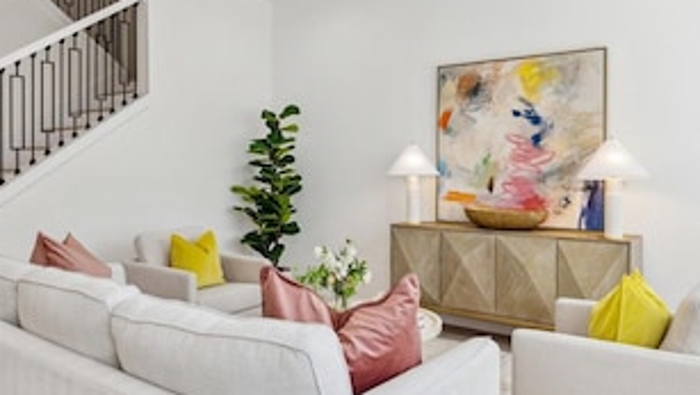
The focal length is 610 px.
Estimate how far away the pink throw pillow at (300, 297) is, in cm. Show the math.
Edges: (260, 304), (333, 314)
Actual span ≈ 20.7 cm
Span in pixels = √((333 - 260)² + (314 - 304)²) = 74 px
Distance = focal length × actual span / span in pixels = 610 × 20.7 / 74 = 170.6 cm
